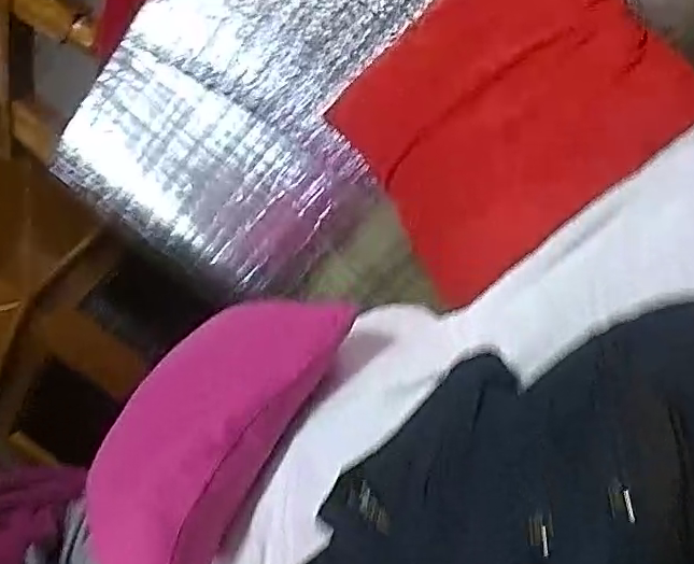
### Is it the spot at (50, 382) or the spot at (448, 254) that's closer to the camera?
The spot at (448, 254).

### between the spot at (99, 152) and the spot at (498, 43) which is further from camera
The spot at (99, 152).

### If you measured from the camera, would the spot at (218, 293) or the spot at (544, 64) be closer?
The spot at (544, 64).

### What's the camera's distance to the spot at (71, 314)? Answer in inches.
39.6 inches.

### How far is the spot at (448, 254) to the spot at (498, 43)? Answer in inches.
10.2 inches.

